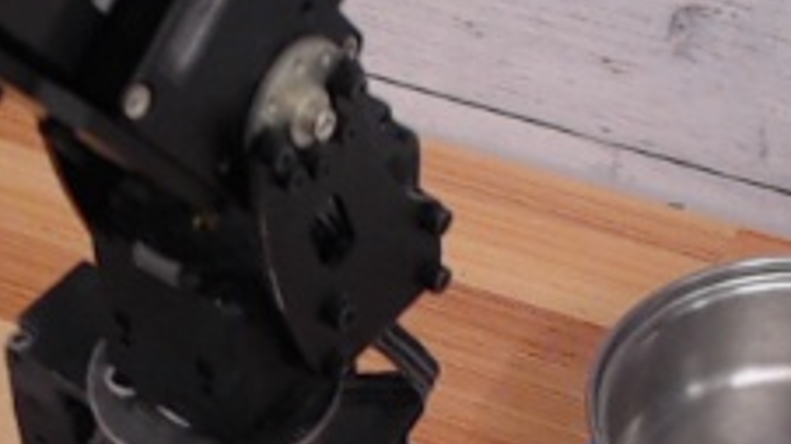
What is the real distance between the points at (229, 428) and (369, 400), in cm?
7.3
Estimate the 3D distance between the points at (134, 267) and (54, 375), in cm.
3.6
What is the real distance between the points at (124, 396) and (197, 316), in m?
0.030
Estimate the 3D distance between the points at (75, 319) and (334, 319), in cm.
5.5
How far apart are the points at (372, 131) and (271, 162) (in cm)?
2.4
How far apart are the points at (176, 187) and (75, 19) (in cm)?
3.1
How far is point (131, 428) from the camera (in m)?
0.327
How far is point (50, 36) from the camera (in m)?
0.239
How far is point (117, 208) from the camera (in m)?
0.310
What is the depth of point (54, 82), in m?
0.242
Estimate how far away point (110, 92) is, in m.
0.248
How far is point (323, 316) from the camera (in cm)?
30.5
